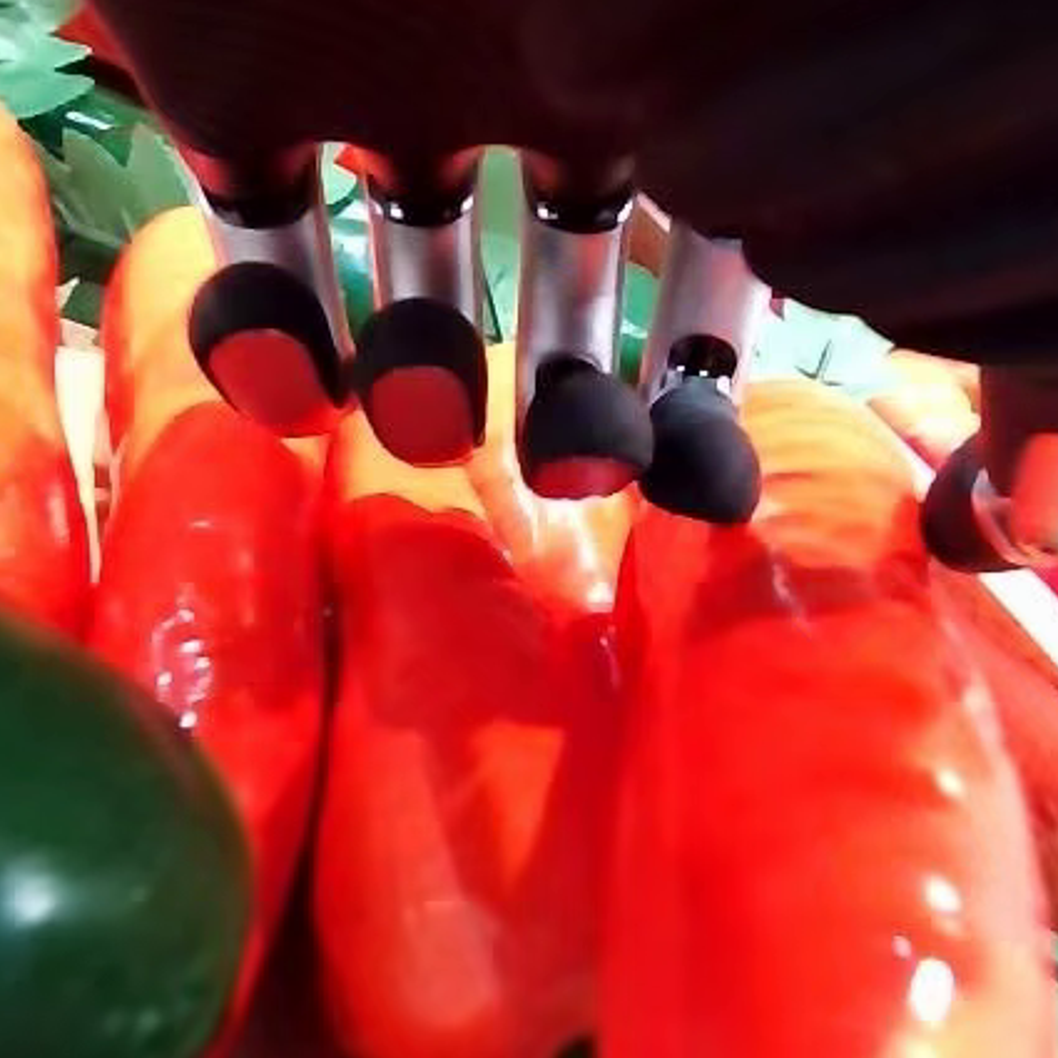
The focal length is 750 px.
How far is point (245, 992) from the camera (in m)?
0.087
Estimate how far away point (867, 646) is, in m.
0.088
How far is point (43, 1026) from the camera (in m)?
0.055
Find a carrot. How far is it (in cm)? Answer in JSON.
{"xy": [827, 959], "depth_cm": 6.9}
